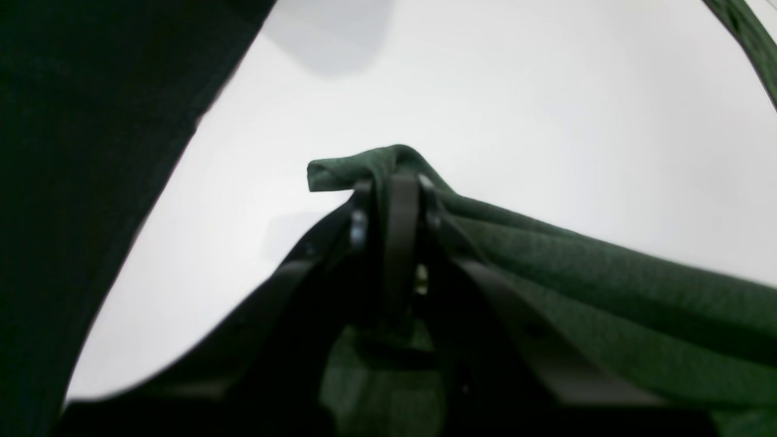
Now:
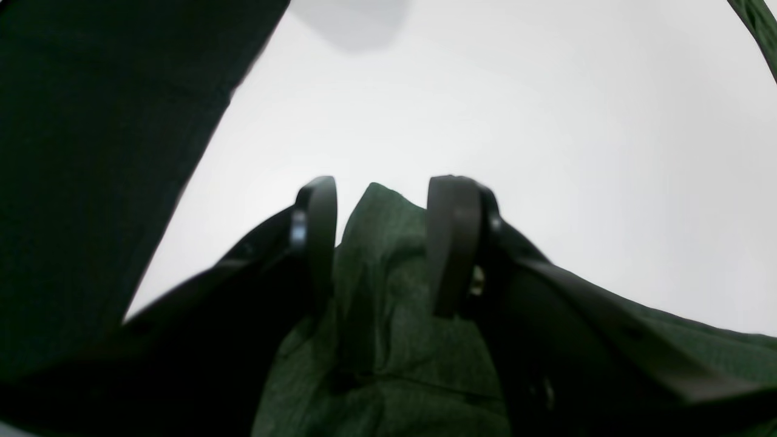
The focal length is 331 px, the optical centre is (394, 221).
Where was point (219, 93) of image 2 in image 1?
[184, 121]
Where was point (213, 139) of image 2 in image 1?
[179, 171]
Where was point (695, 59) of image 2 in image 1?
[682, 67]
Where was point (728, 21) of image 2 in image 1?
[712, 27]
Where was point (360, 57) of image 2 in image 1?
[336, 78]
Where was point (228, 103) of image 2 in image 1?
[194, 130]
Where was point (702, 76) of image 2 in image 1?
[689, 85]
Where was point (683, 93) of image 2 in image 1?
[672, 102]
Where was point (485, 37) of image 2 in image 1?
[467, 53]
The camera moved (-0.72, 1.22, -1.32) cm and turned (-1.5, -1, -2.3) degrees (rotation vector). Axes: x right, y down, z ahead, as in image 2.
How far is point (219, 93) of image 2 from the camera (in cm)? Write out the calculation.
Match in image 1: (184, 121)
Lens distortion: small
Without the rotation = (184, 121) rotated by (1.5, 1, 2.3) degrees = (195, 104)
Shift in x = 195 - 219 = -24 px
Pixels from centre = 195 - 394 = -199 px
Depth = (focal length * move right - pixels from centre * move ahead) / shift = (331 * (-0.72) - (-199) * (-1.32)) / (-24) = (-238.32 - 262.68) / (-24) = -501 / (-24) = 20.9 cm
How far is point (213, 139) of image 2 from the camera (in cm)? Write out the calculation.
Match in image 1: (179, 171)
Lens distortion: small
Without the rotation = (179, 171) rotated by (1.5, 1, 2.3) degrees = (188, 154)
Shift in x = 188 - 213 = -25 px
Pixels from centre = 188 - 394 = -206 px
Depth = (focal length * move right - pixels from centre * move ahead) / shift = (331 * (-0.72) - (-206) * (-1.32)) / (-25) = (-238.32 - 271.92) / (-25) = -510.24 / (-25) = 20.4 cm
